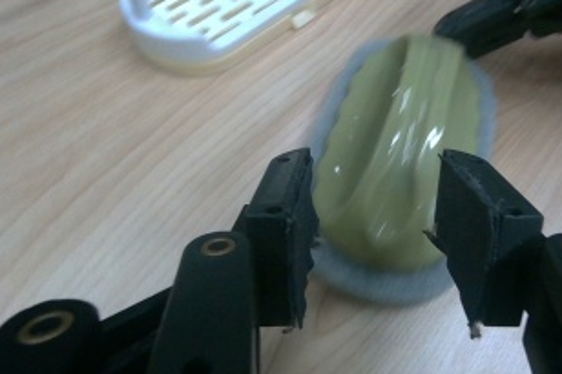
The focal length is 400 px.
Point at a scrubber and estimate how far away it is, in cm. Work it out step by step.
Location: (411, 103)
Edge pixels: (357, 297), (433, 37)
Apparent size = √((433 − 357)² + (297 − 37)²) = 271 px
Actual size ≈ 11.3 cm
Distance = focal length × actual size ÷ apparent size = 400 × 11.3 ÷ 271 = 16.7 cm
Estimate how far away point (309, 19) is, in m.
0.24
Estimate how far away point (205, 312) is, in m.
0.06
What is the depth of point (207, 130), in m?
0.20
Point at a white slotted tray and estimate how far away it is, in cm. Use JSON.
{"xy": [208, 2], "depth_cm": 22.5}
